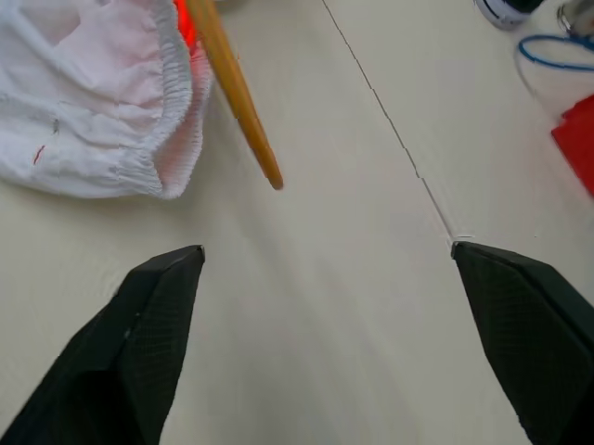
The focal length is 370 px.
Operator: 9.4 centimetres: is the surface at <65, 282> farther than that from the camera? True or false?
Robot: true
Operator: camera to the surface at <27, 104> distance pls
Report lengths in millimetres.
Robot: about 199 millimetres
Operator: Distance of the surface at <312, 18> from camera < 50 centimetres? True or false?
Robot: true
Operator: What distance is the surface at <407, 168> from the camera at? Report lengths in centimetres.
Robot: about 32 centimetres
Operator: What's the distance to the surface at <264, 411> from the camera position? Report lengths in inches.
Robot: about 8 inches
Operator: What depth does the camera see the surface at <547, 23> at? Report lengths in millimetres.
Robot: about 477 millimetres
